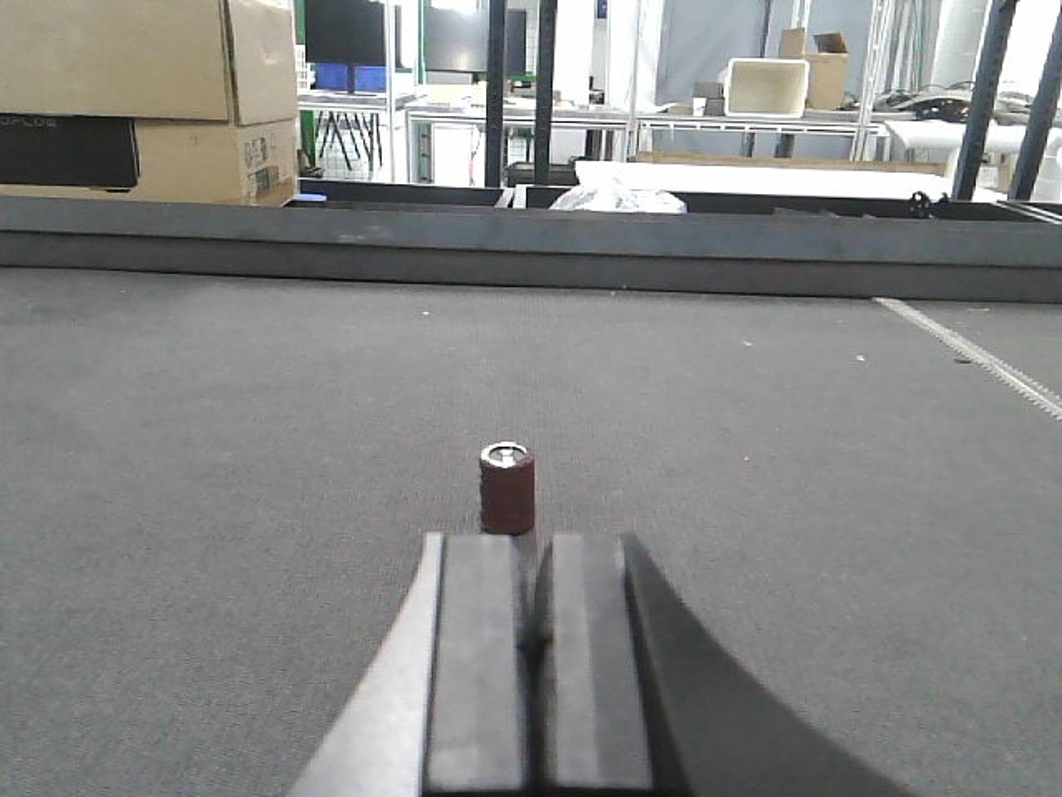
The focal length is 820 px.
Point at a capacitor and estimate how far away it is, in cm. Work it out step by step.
Position in the image: (506, 485)
Edges: (480, 488), (535, 488)
Apparent size = 535 - 480 = 55 px
Physical size: about 2.9 cm
Depth = focal length * physical size / apparent size = 820 * 2.9 / 55 = 43.2 cm
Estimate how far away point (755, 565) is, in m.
0.42
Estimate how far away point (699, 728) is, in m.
0.07
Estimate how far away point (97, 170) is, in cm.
90.8
